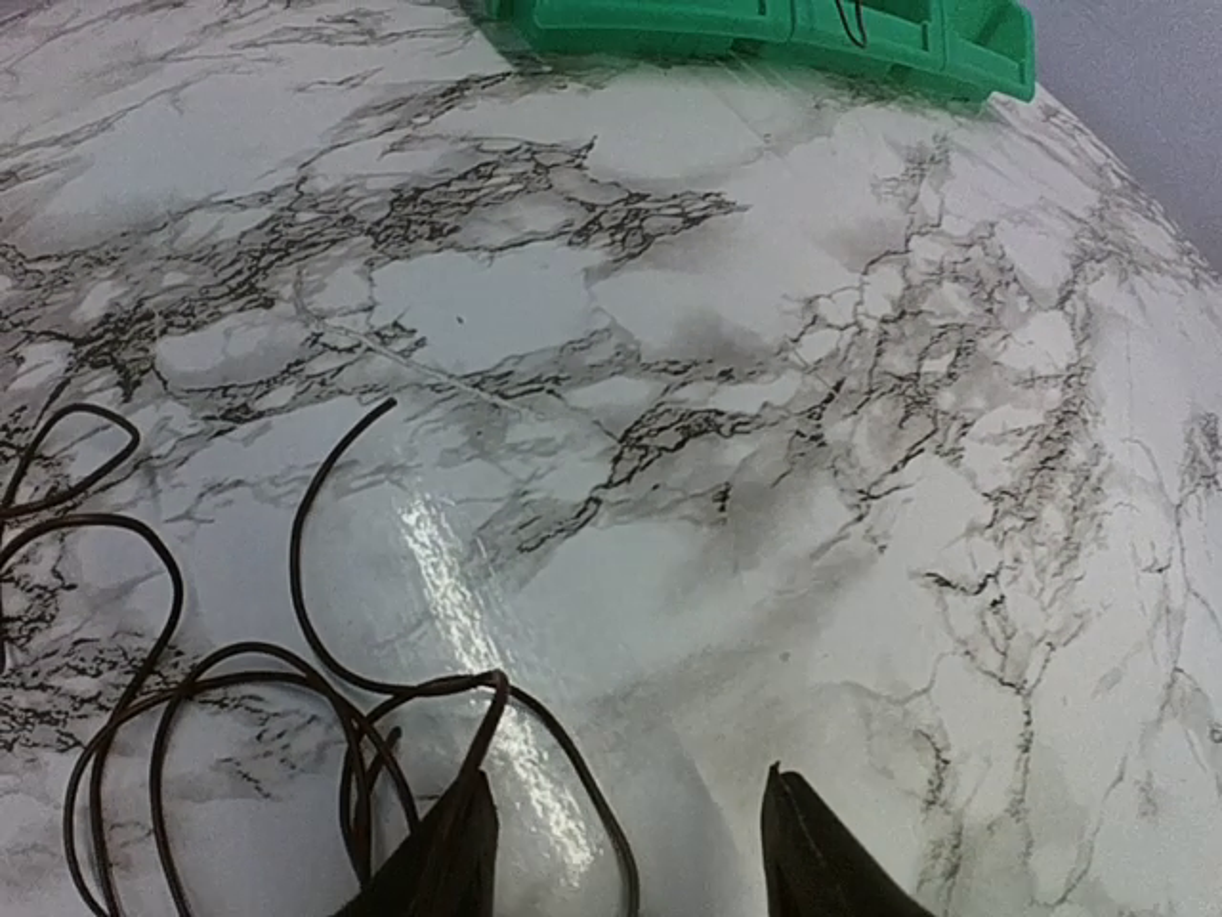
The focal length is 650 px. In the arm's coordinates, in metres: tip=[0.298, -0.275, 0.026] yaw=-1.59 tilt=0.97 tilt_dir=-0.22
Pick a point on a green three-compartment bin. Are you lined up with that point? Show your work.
Green three-compartment bin: at (969, 48)
Going straight down, the gripper lands at: (602, 806)
Offset right in the image ≈ 0.210 m
Offset up in the image ≈ 0.364 m
Image right, in the arm's axes = (cos(yaw), sin(yaw)) = (cos(-1.59), sin(-1.59)) = (-0.019, -1.000)
Image up, in the arm's axes = (-sin(yaw), cos(yaw)) = (1.000, -0.019)
Move = offset right × image right + offset up × image up = 0.210 × (-0.019, -1.000) + 0.364 × (1.000, -0.019) = (0.360, -0.217) m
Target = tip + move = (0.298, -0.275) + (0.360, -0.217) = (0.658, -0.492) m
Length of the move = √(0.360² + (-0.217)²) = 0.420 m
Lined up (within 0.02 m)? 0.420 ≥ 0.02, so no
